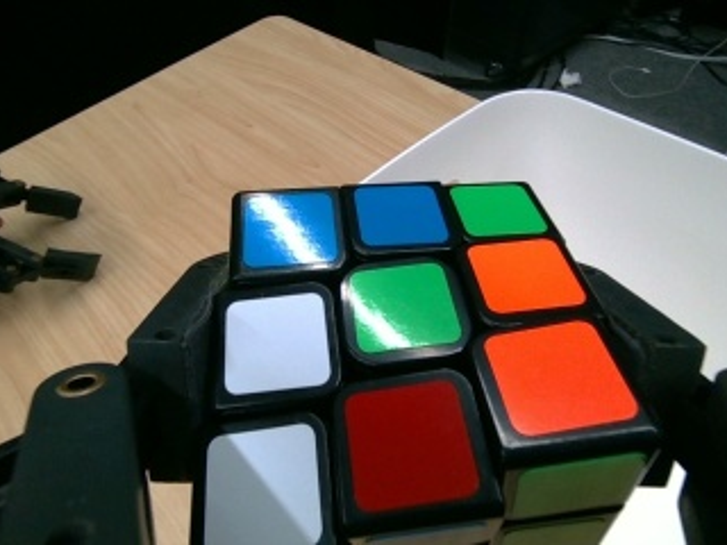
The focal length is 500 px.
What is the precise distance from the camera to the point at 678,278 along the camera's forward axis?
0.851ft

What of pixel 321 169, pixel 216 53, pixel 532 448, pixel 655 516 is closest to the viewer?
pixel 532 448

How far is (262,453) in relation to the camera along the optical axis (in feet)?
0.21

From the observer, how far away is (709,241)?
23.8 cm

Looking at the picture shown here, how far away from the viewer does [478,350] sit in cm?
7.4

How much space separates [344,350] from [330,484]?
0.066 feet

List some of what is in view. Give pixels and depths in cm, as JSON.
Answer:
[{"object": "bin", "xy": [655, 194], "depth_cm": 24.4}, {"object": "cube", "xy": [405, 341], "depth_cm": 7.7}]

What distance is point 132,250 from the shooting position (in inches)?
16.01

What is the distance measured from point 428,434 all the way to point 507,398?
1.2 centimetres

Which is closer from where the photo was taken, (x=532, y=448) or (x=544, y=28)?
(x=532, y=448)

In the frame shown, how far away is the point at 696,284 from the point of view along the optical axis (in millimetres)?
254

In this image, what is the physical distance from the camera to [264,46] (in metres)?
0.59

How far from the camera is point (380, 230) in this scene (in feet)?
0.30

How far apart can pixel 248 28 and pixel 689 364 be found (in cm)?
67.1

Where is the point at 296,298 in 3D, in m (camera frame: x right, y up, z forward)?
(-0.011, -0.004, 0.082)

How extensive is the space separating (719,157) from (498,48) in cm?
144.0

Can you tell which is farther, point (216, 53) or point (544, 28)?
point (544, 28)

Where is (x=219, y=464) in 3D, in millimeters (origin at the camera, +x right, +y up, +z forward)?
(-19, -25, 65)
